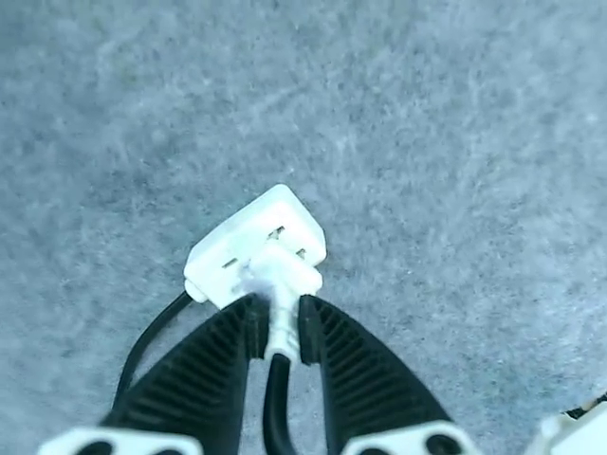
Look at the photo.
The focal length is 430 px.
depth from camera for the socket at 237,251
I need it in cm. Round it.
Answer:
15 cm
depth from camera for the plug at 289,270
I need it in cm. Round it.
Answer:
15 cm
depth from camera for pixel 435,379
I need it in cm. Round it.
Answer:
22 cm
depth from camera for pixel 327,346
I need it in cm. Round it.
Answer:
11 cm
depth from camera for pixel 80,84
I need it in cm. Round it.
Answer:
15 cm
